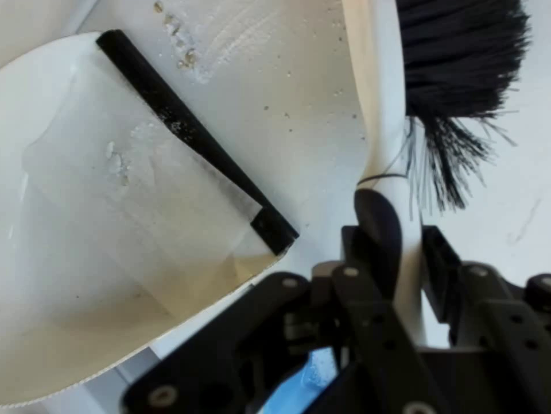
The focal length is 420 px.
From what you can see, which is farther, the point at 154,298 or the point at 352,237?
the point at 154,298

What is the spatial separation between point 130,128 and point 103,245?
0.082 m

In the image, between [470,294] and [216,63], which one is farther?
[216,63]

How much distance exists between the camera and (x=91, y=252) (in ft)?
1.005

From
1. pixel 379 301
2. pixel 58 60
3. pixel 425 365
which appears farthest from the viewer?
pixel 58 60

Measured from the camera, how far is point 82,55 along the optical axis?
30.5 centimetres

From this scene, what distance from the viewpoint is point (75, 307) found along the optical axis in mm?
312

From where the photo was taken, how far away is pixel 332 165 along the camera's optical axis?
250 millimetres

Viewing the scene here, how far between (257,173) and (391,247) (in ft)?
0.447

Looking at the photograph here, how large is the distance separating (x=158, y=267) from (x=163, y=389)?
210 millimetres

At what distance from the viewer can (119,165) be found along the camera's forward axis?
29.6 cm

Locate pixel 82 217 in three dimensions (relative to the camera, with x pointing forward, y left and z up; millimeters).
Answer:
(308, 134, -7)

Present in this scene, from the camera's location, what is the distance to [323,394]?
0.084 meters

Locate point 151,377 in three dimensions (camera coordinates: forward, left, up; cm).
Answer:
(8.8, 2.5, -3.4)

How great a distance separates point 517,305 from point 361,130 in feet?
0.527

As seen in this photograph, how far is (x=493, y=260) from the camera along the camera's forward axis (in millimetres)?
219

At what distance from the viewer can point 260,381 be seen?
0.341 feet

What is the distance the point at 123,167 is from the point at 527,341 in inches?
10.50

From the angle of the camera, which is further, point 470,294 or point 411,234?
point 411,234

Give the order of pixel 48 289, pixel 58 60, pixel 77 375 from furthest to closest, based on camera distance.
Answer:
pixel 48 289 → pixel 58 60 → pixel 77 375

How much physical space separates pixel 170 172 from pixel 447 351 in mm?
222

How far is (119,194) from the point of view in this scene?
0.297 metres

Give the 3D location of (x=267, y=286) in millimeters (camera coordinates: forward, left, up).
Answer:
(118, 2, -22)
